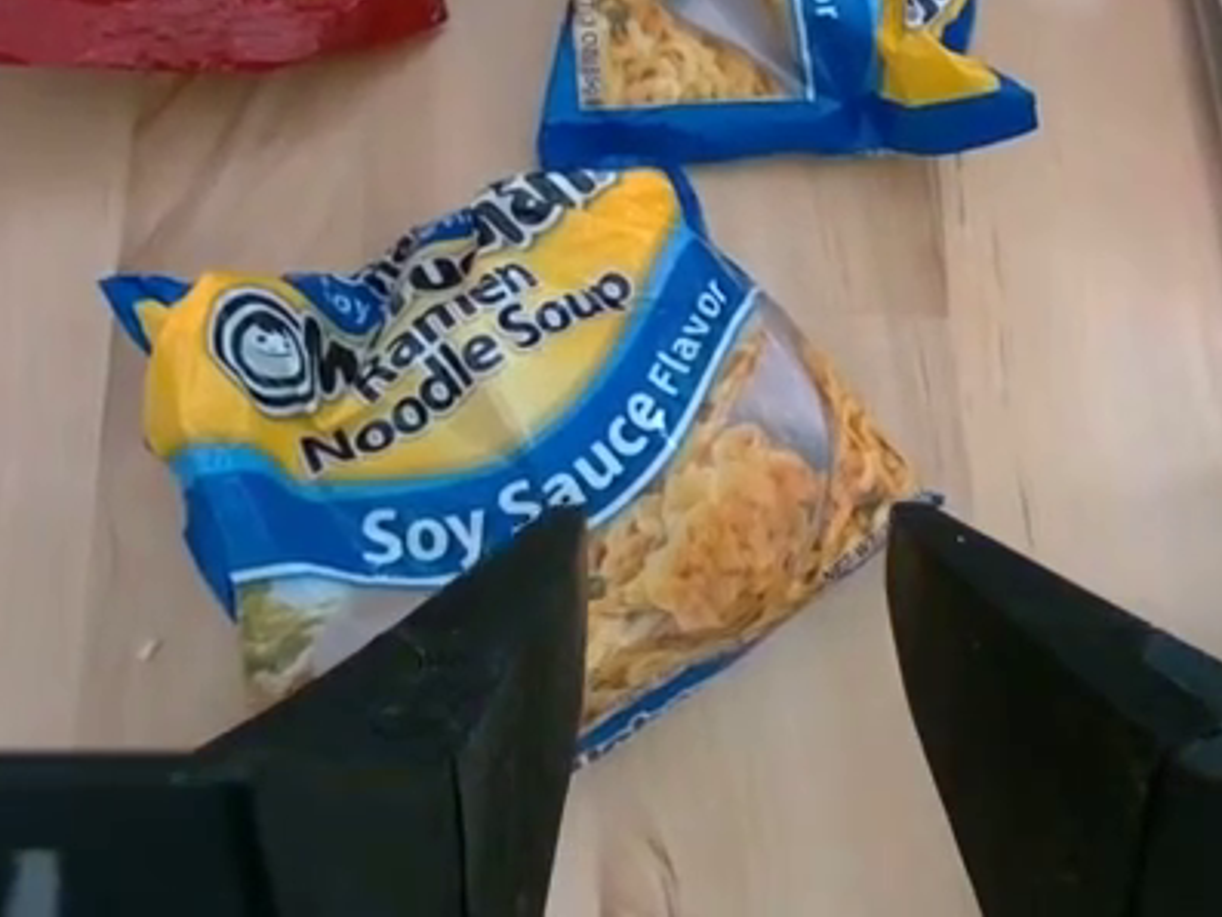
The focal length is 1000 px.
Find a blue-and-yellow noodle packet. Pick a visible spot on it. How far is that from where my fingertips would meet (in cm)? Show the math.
Where the fingertips would meet: pixel (755, 540), depth: about 10.9 cm
Blue-and-yellow noodle packet: pixel (549, 361), depth: about 16.7 cm
Ahead = object depth - fingertip depth = 16.7 - 10.9 = 5.8 cm
Right of the fingertips: about -2.9 cm
Down from the fingertips: about -2.0 cm
Straight-line distance = sqrt(ahead^2 + right^2 + down^2) = sqrt(5.8^2 + (-2.9)^2 + (-2.0)^2) = 6.8 cm
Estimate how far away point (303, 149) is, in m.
0.21
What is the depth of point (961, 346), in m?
0.24
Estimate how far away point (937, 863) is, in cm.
20.3
